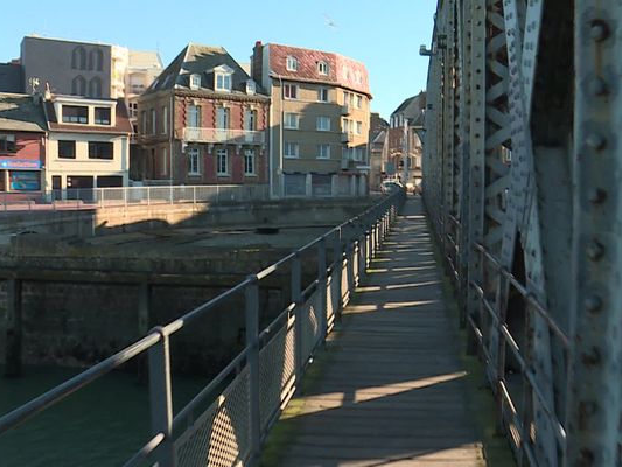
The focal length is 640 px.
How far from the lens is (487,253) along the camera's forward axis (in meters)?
5.34

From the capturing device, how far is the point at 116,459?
11.1 meters

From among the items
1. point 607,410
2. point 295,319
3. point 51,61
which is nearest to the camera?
point 607,410

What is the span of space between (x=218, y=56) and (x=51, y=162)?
1809cm

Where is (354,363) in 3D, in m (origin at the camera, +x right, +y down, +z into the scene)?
(0.44, 1.32, 6.45)

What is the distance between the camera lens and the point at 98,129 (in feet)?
155

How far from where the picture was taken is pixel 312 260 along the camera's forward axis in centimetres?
1592

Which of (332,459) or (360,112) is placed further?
(360,112)

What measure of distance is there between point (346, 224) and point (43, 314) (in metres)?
12.3

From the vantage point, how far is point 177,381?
16800mm

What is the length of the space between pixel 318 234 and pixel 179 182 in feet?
47.7

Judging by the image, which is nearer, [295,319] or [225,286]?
[295,319]

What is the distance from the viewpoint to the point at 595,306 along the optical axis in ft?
6.56

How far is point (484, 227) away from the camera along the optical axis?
21.3 feet

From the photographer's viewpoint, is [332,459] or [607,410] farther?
[332,459]

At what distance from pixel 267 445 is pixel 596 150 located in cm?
322

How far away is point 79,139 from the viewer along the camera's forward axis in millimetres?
46580

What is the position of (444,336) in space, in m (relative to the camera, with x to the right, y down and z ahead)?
(1.59, 1.24, 7.60)

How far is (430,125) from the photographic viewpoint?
28.8 meters

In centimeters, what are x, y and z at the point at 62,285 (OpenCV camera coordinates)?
(-715, 149, 1843)

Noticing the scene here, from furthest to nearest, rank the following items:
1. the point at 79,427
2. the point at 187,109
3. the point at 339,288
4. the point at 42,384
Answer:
1. the point at 187,109
2. the point at 42,384
3. the point at 79,427
4. the point at 339,288

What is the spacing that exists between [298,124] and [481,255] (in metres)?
51.8

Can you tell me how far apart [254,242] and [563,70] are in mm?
32749
